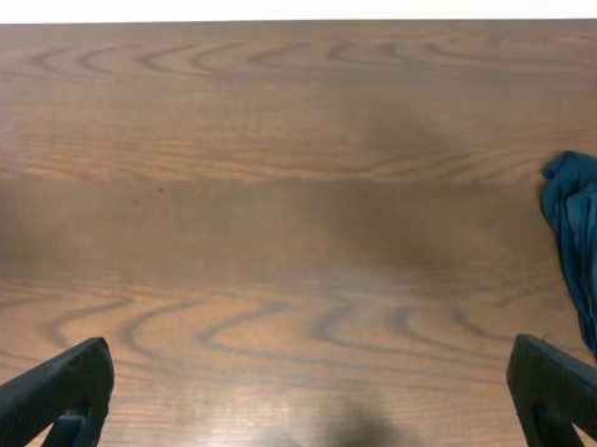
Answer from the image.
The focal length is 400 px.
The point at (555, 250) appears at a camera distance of 0.513 metres.
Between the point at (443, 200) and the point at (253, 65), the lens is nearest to the point at (443, 200).
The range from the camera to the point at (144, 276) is 0.531 metres.
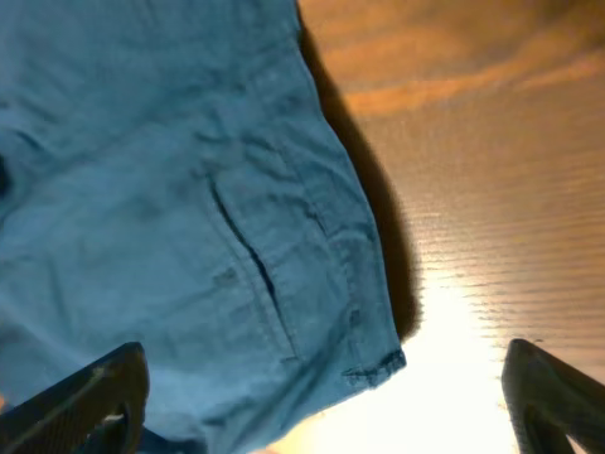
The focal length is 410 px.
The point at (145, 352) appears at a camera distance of 0.326 metres.
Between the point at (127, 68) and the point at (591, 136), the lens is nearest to the point at (591, 136).
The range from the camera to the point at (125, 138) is 0.325 metres.
